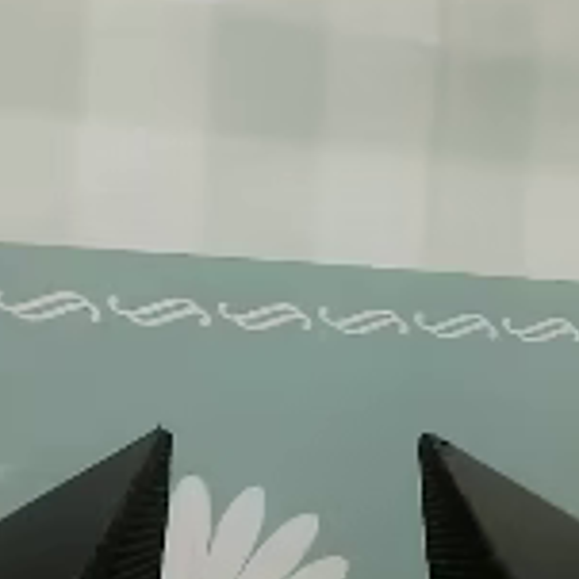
Query: How far back from the lens is the spot at column 151, row 120?
Result: 293 millimetres
Query: how far is it the spot at column 132, row 297 to the spot at column 151, row 120
Result: 56 millimetres
Query: The spot at column 312, row 469 is how far from the camera?
Result: 311 millimetres
Query: Distance of the spot at column 228, row 109 from the lens?
Result: 299 millimetres
Query: how far is it the spot at column 312, row 469 to the spot at column 40, row 97
Result: 148 millimetres
